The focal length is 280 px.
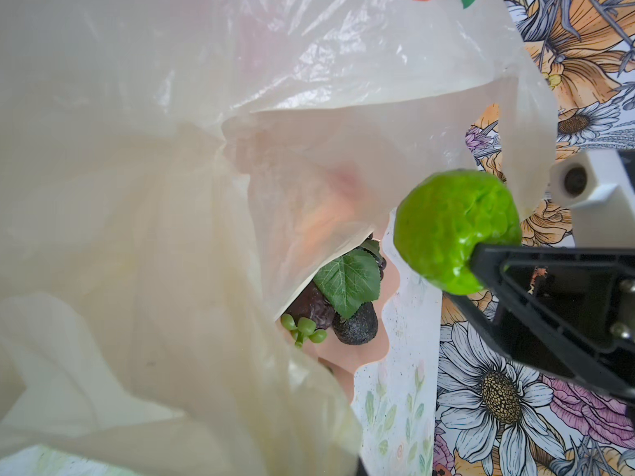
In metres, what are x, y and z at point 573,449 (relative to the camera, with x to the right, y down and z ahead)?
(0.536, 0.413, 0.595)

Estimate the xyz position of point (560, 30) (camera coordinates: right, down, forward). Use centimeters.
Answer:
(39.5, -31.5, 43.9)

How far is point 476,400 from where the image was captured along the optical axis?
0.722 meters

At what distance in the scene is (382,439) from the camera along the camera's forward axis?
500 mm

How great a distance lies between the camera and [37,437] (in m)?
0.174

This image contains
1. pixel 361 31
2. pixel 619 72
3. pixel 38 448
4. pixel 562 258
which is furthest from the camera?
pixel 619 72

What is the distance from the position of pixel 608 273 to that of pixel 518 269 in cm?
3.6

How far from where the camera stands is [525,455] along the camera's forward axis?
636mm

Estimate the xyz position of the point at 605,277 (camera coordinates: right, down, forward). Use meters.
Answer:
(0.142, 0.018, 0.137)

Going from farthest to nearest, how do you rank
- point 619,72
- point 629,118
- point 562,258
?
point 629,118 > point 619,72 > point 562,258

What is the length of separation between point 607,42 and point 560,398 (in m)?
0.663

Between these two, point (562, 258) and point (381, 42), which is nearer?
point (381, 42)

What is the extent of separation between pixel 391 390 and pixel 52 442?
496 millimetres

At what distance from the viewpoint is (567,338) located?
135 mm

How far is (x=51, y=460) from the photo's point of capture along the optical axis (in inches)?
7.18

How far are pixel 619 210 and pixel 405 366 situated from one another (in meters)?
0.504

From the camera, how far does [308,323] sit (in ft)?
0.967

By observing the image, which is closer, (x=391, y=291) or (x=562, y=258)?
(x=562, y=258)

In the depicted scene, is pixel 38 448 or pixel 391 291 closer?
pixel 38 448

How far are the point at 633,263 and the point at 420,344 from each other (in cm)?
57.0

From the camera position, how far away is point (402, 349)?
58.0 cm

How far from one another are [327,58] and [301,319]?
23.9 cm

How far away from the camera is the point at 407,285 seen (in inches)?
24.13
